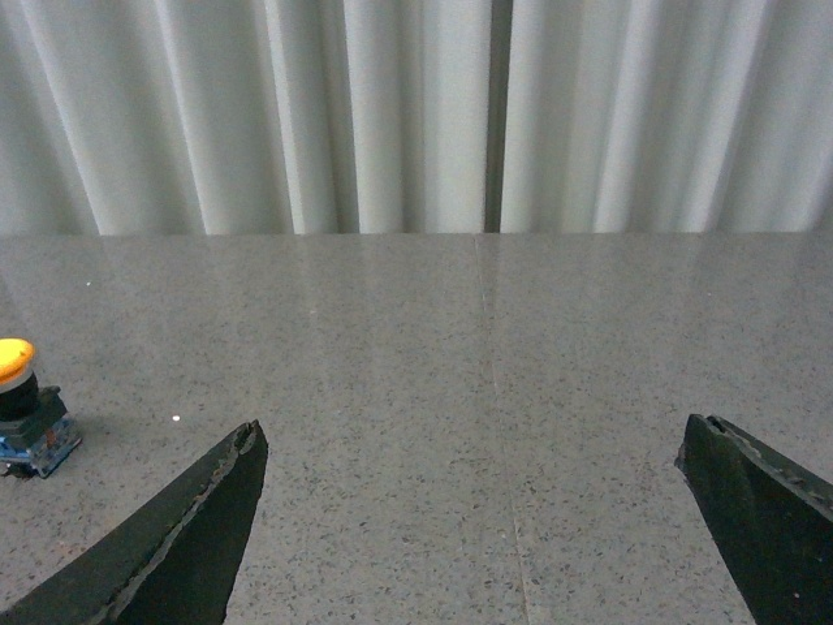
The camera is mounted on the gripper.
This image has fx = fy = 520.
the yellow cap left-right relation to gripper = left
fingers to the yellow cap forward along the gripper's pointing direction (centimeters) = 16
